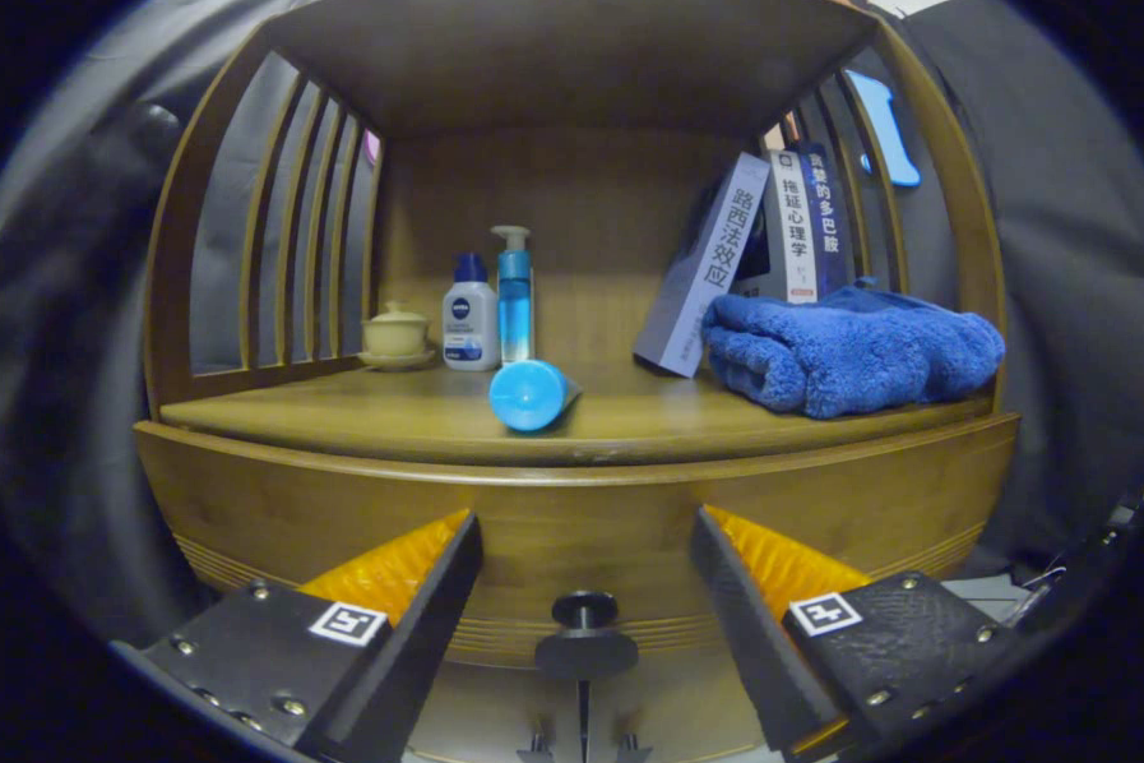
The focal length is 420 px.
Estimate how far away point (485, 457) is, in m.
0.16
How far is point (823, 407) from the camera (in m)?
0.17
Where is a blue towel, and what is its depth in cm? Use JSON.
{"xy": [857, 352], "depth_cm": 16.9}
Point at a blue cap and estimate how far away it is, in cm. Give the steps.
Location: (528, 384)
Opposite edges: (489, 395), (565, 395)
Apparent size = 565 - 489 = 76 px
Actual size ≈ 3.3 cm
Distance from the camera = focal length × actual size / apparent size = 420 × 3.3 / 76 = 18.2 cm
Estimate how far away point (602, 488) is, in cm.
14.4
